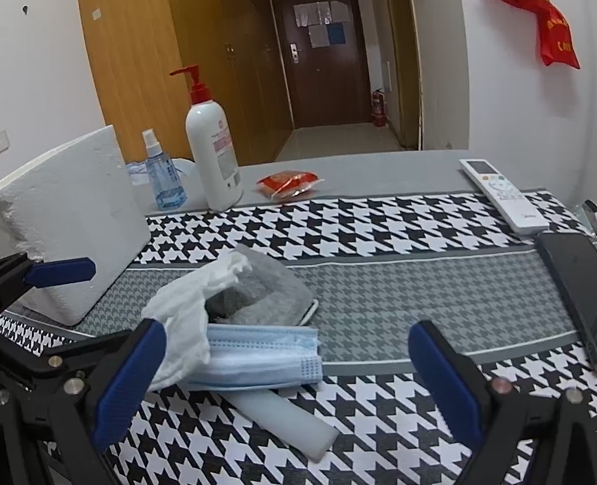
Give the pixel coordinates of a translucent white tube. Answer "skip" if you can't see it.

<286, 420>

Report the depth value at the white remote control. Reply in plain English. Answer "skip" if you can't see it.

The camera is separated from the white remote control by 29.3 cm.

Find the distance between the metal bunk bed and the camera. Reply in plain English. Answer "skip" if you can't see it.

skip

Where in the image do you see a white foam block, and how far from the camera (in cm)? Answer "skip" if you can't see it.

<60, 221>, 22.4 cm

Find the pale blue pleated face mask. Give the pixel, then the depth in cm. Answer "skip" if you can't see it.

<262, 356>, 16.5 cm

